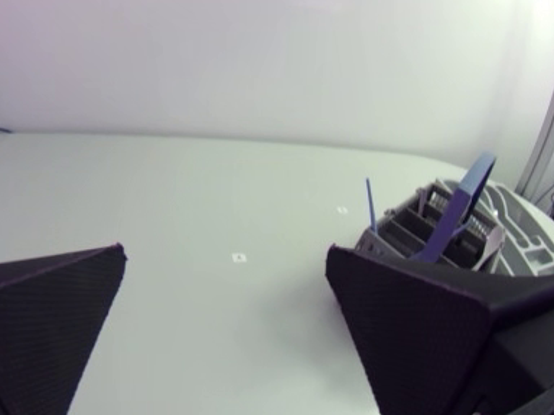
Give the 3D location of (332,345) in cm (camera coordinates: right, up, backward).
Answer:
(6.7, -15.8, -34.9)

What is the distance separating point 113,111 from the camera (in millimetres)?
629

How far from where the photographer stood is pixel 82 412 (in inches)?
8.42

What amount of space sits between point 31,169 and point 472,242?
0.720 metres

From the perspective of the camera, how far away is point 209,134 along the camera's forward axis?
730 mm

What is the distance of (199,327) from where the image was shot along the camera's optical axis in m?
0.332

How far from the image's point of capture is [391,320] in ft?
0.245

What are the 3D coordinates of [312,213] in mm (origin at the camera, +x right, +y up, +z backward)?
(60, -11, -555)

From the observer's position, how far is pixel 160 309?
337mm

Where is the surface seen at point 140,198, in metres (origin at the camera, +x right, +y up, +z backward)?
(-0.216, 0.013, -0.490)

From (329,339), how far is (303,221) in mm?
222

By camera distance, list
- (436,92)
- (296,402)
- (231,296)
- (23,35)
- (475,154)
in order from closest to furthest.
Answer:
1. (296,402)
2. (231,296)
3. (23,35)
4. (436,92)
5. (475,154)

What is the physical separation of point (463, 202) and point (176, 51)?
1.943ft

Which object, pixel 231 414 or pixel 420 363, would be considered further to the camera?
pixel 231 414

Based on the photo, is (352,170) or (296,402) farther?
(352,170)

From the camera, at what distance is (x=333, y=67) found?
0.710 meters

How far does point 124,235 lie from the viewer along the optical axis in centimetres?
41.6

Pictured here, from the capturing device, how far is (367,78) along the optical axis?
2.457 ft

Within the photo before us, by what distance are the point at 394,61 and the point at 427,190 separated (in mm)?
465

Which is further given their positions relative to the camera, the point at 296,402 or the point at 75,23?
the point at 75,23

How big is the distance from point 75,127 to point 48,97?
9.8cm

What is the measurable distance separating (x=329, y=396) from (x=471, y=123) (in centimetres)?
99.5

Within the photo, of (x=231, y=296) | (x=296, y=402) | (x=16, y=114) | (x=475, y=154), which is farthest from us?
(x=475, y=154)
